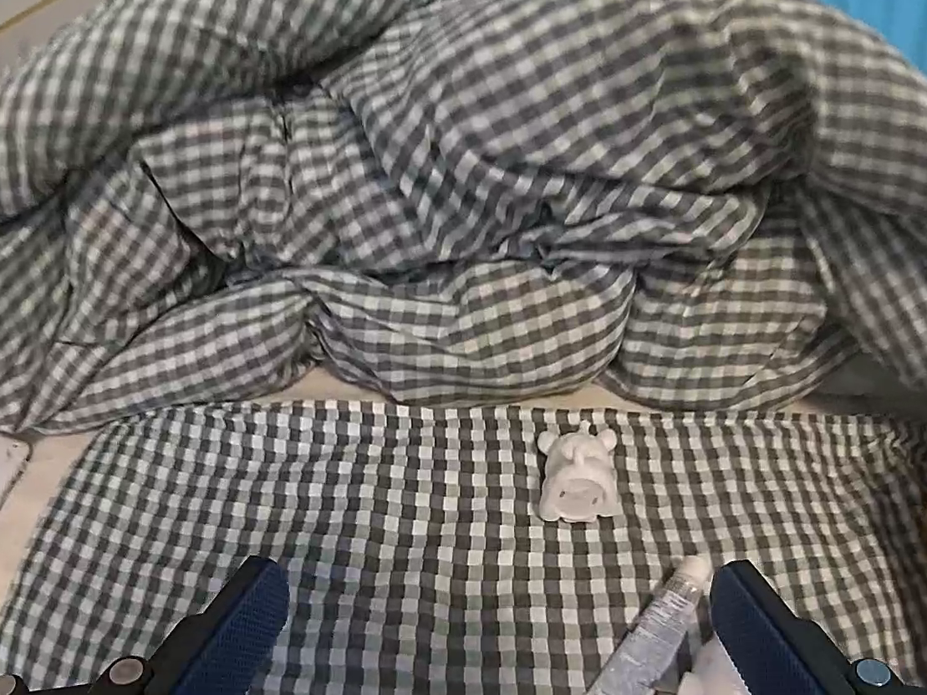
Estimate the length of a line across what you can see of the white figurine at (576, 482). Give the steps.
True span ≈ 5.9 cm
Opposite edges: (573, 432), (580, 522)
Apparent span = √((580 - 573)² + (522 - 432)²) = 90 px
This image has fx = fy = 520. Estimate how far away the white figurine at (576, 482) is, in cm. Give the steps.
Depth = focal length × true span / apparent span = 520 × 5.9 / 90 = 34.1 cm
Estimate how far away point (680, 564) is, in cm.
29.8
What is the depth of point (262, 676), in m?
0.236
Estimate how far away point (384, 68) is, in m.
0.302
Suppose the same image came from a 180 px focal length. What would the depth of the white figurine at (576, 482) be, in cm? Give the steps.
Depth = focal length × true span / apparent span = 180 × 5.9 / 90 = 11.8 cm
